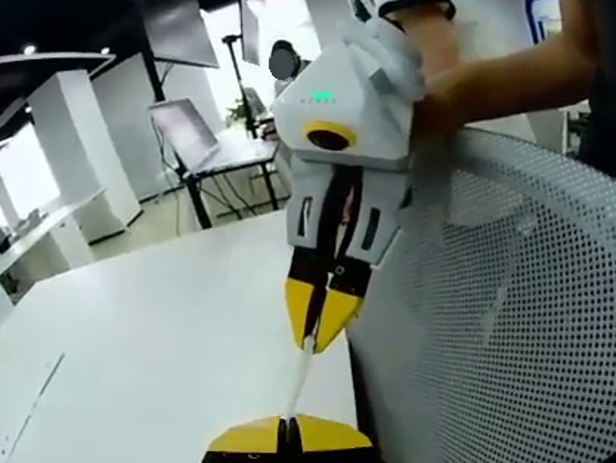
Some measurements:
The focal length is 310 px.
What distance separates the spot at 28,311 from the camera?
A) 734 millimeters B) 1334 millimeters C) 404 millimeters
A
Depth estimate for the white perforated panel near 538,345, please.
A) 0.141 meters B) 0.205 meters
A
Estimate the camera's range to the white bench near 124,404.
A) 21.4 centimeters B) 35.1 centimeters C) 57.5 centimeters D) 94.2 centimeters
B
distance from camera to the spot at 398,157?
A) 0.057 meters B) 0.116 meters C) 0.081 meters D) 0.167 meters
D
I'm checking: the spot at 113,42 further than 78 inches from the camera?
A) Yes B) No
A
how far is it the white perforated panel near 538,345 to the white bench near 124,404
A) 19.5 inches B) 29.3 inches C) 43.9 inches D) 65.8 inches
A
